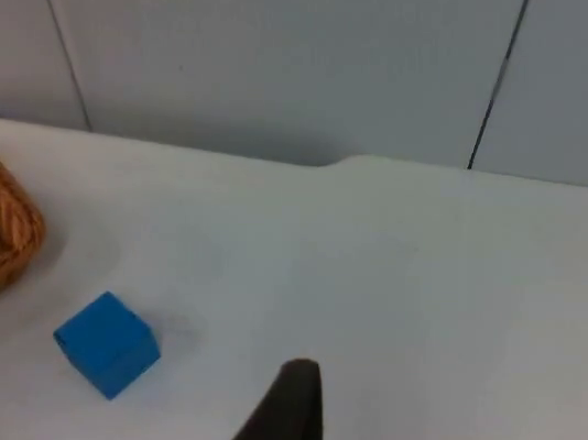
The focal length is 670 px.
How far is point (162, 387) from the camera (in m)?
0.517
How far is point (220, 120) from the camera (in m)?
0.677
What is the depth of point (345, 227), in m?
0.627
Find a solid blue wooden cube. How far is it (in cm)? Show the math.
Position in the image: (106, 343)
Edge pixels: (81, 311), (137, 376)
Apparent span = √((137 − 81)² + (376 − 311)²) = 86 px
Actual span ≈ 6.6 cm
Depth = focal length × actual span / apparent span = 670 × 6.6 / 86 = 51.4 cm
